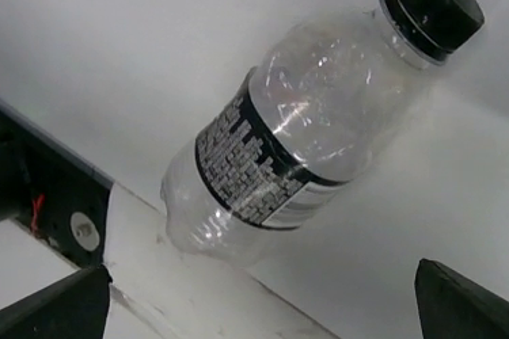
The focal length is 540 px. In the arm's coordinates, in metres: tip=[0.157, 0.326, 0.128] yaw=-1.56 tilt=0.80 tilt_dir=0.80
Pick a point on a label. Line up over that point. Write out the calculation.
Label: at (249, 172)
Where the gripper would land: (413, 185)
Offset right in the picture ≈ -0.042 m
Offset up in the picture ≈ 0.012 m
Picture right, in the arm's axes = (cos(yaw), sin(yaw)) = (cos(-1.56), sin(-1.56)) = (0.011, -1.000)
Picture up, in the arm's axes = (-sin(yaw), cos(yaw)) = (1.000, 0.011)
Move = offset right × picture right + offset up × picture up = -0.042 × (0.011, -1.000) + 0.012 × (1.000, 0.011) = (0.012, 0.042) m
Target = tip + move = (0.157, 0.326) + (0.012, 0.042) = (0.169, 0.368) m
Length of the move = √(0.012² + 0.042²) = 0.044 m
Lined up before moving (within 0.02 m)? 0.044 ≥ 0.02, so no
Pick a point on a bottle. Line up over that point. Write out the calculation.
Bottle: at (312, 114)
Where the gripper would land: (413, 185)
Offset right in the picture ≈ -0.018 m
Offset up in the picture ≈ 0.035 m
Picture right, in the arm's axes = (cos(yaw), sin(yaw)) = (cos(-1.56), sin(-1.56)) = (0.011, -1.000)
Picture up, in the arm's axes = (-sin(yaw), cos(yaw)) = (1.000, 0.011)
Move = offset right × picture right + offset up × picture up = -0.018 × (0.011, -1.000) + 0.035 × (1.000, 0.011) = (0.035, 0.018) m
Target = tip + move = (0.157, 0.326) + (0.035, 0.018) = (0.192, 0.344) m
Length of the move = √(0.035² + 0.018²) = 0.039 m
Lined up before moving (within 0.02 m)? 0.039 ≥ 0.02, so no
